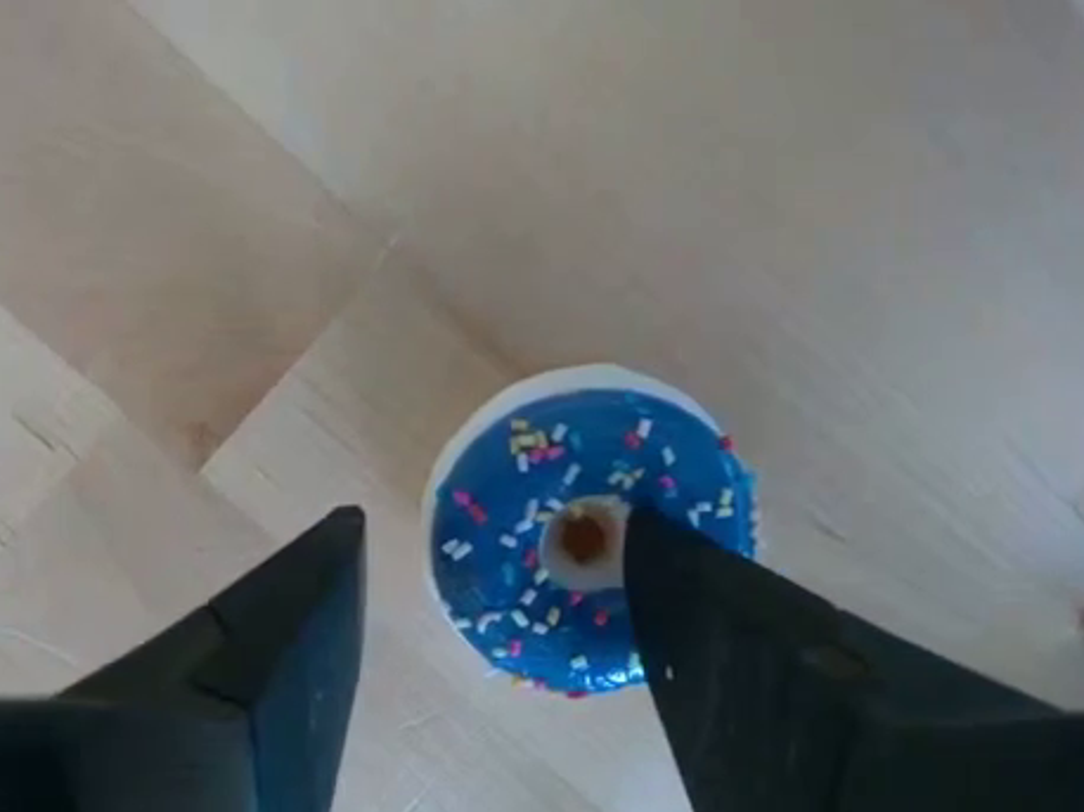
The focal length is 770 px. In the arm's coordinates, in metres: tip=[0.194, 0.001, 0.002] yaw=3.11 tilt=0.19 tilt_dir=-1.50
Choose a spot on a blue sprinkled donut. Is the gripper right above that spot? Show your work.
Blue sprinkled donut: at (543, 533)
Where the gripper would land: (509, 554)
Offset right in the image ≈ 0.004 m
Offset up in the image ≈ 0.005 m
Image right, in the arm's axes = (cos(yaw), sin(yaw)) = (cos(3.11), sin(3.11)) = (-1.000, 0.032)
Image up, in the arm's axes = (-sin(yaw), cos(yaw)) = (-0.032, -1.000)
Move = offset right × image right + offset up × image up = 0.004 × (-1.000, 0.032) + 0.005 × (-0.032, -1.000) = (-0.004, -0.005) m
New position = tip + move = (0.194, 0.001) + (-0.004, -0.005) = (0.190, -0.004) m
Length of the move = √((-0.004)² + (-0.005)²) = 0.006 m
Lined up (within 0.02 m)? 0.006 < 0.02, so yes
